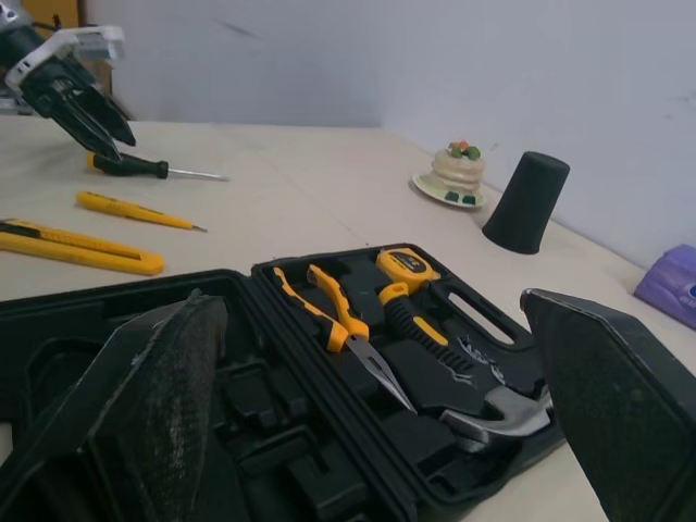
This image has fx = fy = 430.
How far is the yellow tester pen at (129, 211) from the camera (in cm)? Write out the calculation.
True size ≈ 12.2 cm
Edges: (76, 197), (203, 231)
Size in pixels = √((203 − 76)² + (231 − 197)²) = 131 px
Depth = focal length × true size / size in pixels = 430 × 12.2 / 131 = 40.0 cm
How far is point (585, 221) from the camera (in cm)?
66.6
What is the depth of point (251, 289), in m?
0.319
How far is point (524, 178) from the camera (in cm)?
54.0
